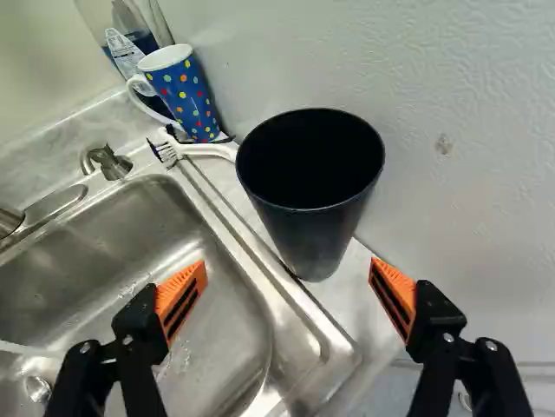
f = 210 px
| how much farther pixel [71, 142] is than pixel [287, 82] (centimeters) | 19 |
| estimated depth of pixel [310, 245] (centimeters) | 14 |
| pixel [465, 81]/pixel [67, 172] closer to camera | pixel [465, 81] |
